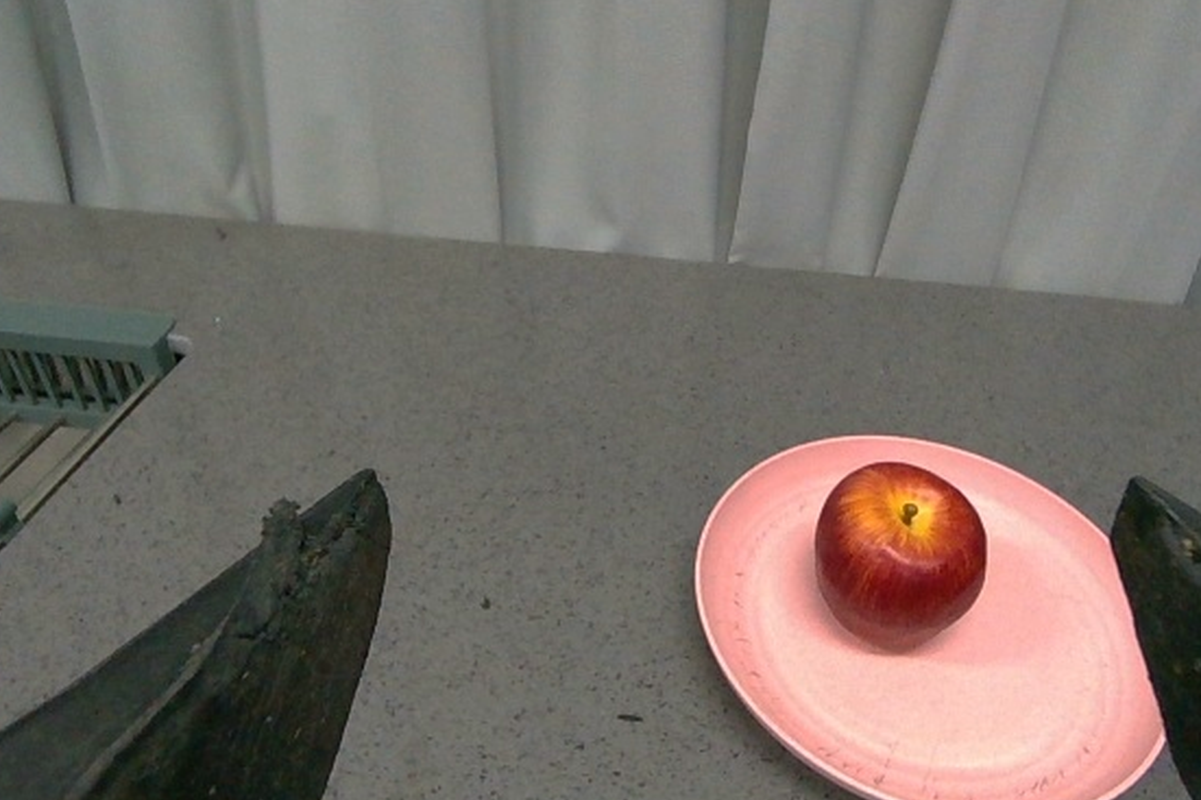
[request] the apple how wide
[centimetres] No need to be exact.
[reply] About 8 cm
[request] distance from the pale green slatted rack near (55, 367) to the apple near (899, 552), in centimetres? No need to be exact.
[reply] About 61 cm
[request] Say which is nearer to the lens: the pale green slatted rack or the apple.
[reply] The apple
